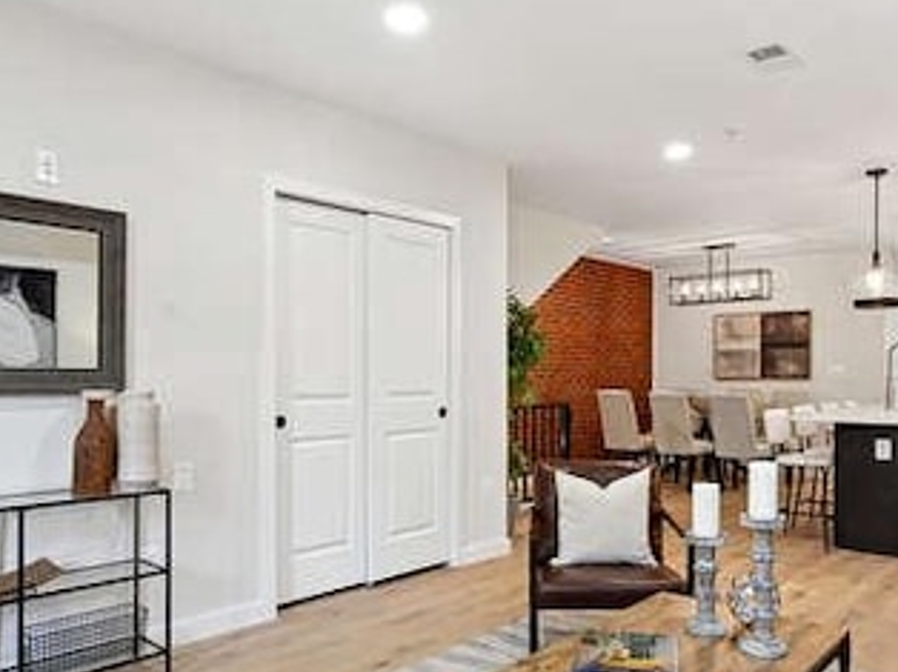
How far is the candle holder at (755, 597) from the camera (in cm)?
218.0
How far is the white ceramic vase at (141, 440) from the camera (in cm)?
314.3
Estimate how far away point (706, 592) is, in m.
2.262
